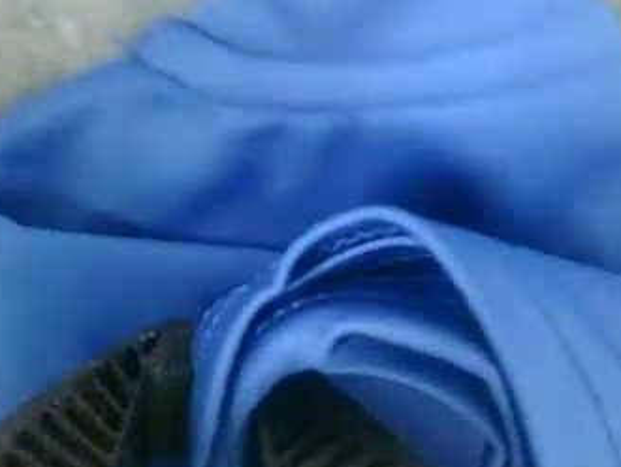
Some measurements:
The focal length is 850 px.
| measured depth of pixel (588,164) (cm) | 13.0 |
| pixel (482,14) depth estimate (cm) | 12.3 |
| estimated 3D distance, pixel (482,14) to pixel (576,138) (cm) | 2.3 |
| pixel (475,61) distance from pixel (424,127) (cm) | 1.2 |
